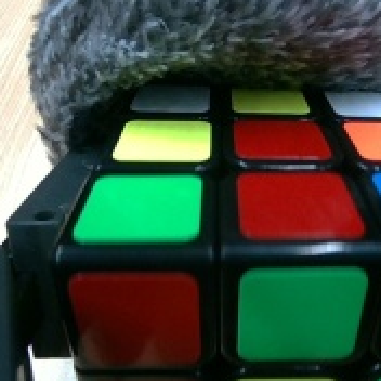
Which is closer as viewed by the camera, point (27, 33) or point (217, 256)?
point (217, 256)

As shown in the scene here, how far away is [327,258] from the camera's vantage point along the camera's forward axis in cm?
6.0

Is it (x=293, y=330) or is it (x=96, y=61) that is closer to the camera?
(x=293, y=330)

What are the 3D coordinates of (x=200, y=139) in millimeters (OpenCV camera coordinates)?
(2, -9, 84)

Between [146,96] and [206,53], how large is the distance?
1.6 centimetres

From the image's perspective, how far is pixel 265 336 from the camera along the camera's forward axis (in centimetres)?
6.7

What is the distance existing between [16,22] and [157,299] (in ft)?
0.998

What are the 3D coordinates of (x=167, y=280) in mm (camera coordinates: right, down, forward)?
(-3, 12, 63)

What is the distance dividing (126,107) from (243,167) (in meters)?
0.032

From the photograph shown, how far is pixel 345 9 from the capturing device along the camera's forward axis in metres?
0.093

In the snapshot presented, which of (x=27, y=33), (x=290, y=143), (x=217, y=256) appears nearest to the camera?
(x=217, y=256)

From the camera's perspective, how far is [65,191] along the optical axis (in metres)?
0.082

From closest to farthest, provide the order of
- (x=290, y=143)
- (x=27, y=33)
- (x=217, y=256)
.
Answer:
1. (x=217, y=256)
2. (x=290, y=143)
3. (x=27, y=33)

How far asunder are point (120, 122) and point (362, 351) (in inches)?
2.30

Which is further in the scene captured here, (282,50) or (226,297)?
(282,50)

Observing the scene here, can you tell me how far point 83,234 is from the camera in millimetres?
65

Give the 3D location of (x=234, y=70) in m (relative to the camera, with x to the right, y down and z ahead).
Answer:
(0.009, -0.025, 0.097)

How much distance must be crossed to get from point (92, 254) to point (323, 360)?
0.037 metres

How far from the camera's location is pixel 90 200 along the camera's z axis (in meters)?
0.072

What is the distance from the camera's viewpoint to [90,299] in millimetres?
65

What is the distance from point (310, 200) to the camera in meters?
0.069

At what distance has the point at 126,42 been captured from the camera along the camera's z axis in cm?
9.7
